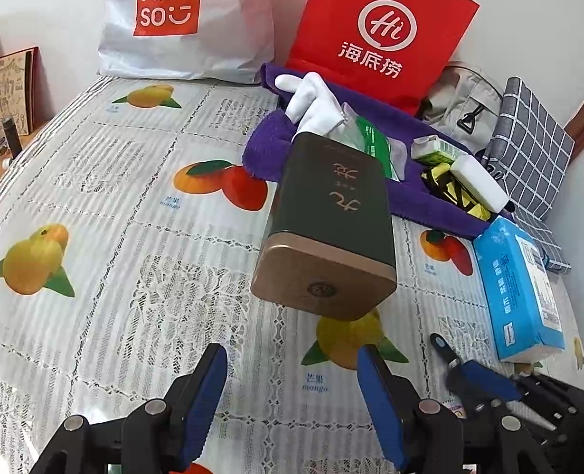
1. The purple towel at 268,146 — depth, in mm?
246 mm.
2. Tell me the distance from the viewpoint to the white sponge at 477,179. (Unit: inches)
Looks like 12.2 in.
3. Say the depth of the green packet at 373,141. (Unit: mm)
It's roughly 331 mm from the lens.
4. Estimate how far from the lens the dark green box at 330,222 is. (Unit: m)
I'd estimate 0.168 m.
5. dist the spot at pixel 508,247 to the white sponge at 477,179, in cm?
Looks like 9.9 cm.
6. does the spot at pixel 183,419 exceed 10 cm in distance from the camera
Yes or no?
No.
